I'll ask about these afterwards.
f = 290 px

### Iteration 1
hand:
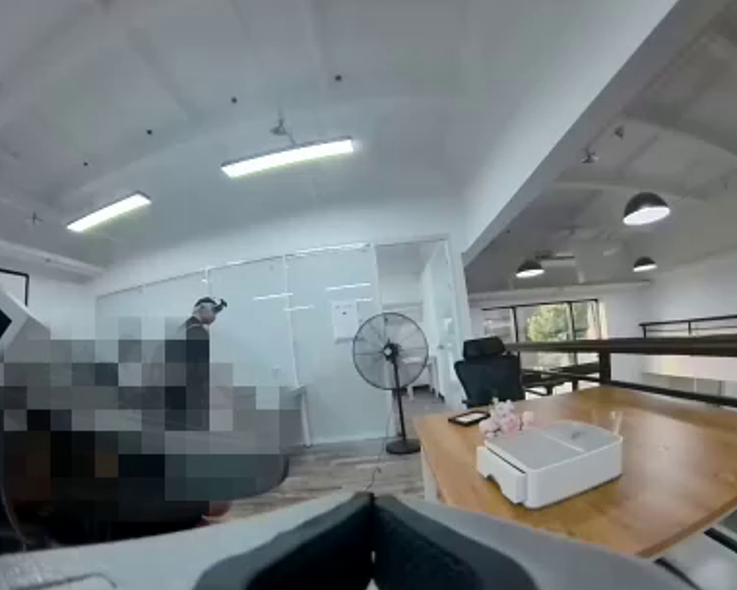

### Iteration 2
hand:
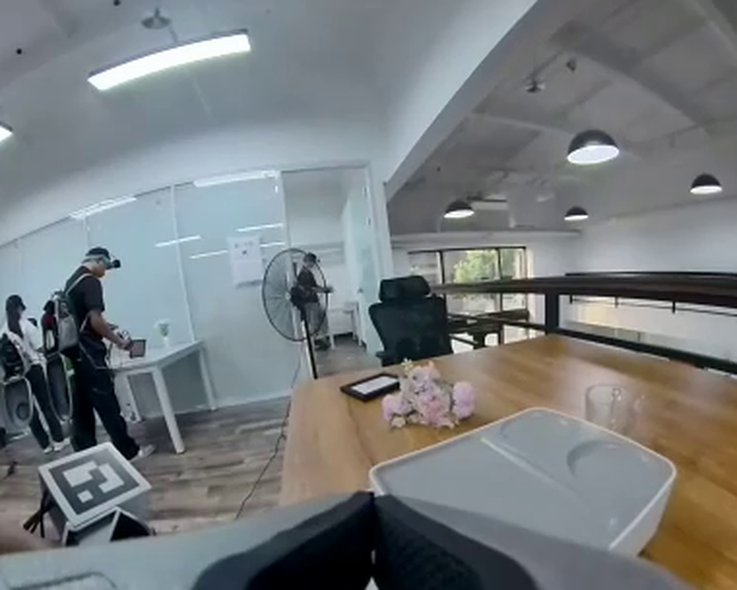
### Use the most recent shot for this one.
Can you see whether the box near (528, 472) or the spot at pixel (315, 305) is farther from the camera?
The spot at pixel (315, 305)

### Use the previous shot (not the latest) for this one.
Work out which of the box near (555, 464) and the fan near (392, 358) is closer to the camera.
The box

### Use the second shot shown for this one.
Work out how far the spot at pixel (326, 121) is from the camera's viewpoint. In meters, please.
3.15 m

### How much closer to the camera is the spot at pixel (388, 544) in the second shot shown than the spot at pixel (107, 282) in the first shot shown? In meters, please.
3.90 m

